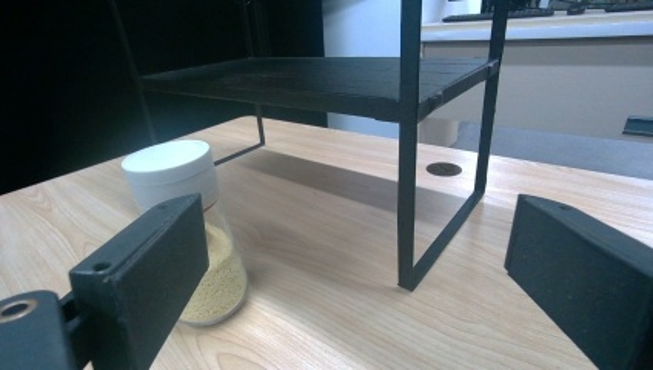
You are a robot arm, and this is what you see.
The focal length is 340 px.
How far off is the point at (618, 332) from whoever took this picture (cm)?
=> 6.6 cm
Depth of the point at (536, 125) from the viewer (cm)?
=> 147.5 cm
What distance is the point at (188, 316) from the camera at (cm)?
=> 25.0 cm
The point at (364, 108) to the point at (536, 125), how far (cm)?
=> 154.8 cm
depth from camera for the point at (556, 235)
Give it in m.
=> 0.081 m
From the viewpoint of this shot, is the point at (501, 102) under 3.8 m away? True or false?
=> true
